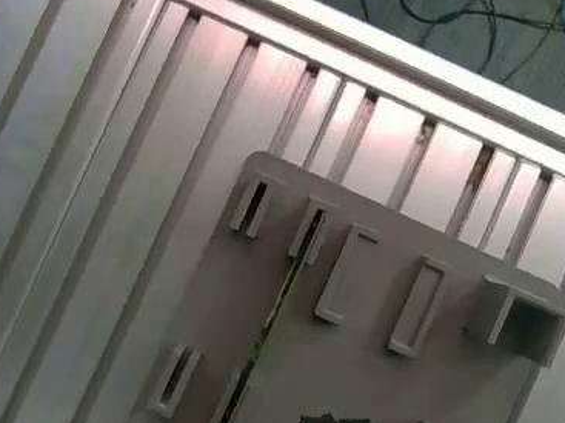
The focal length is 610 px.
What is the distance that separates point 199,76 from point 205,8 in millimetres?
42

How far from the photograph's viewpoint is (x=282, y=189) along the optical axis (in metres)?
0.363

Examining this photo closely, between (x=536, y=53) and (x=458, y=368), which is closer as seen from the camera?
(x=458, y=368)

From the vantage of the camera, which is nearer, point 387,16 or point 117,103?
point 117,103

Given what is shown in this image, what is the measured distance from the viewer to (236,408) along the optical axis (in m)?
0.344

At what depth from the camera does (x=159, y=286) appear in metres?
0.369

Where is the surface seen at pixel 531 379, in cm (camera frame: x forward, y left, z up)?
(37.1, -15.3, -10.3)

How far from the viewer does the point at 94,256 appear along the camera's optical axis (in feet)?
1.212

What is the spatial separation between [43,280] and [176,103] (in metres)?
0.133

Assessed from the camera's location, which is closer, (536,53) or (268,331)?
(268,331)

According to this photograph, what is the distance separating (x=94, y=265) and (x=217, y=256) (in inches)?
2.96

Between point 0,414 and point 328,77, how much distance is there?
0.284 m

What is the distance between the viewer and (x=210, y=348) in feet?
1.189

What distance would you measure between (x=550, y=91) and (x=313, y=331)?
1051 millimetres

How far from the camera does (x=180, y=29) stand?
0.377 metres

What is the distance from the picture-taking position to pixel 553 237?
14.70 inches

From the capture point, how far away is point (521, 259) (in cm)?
37.2

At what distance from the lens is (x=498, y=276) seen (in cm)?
36.5

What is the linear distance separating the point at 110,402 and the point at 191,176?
144 millimetres

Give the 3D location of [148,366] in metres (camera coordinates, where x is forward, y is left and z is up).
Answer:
(0.367, 0.080, -0.093)

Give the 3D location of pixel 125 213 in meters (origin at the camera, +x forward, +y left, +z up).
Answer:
(0.370, 0.095, -0.001)
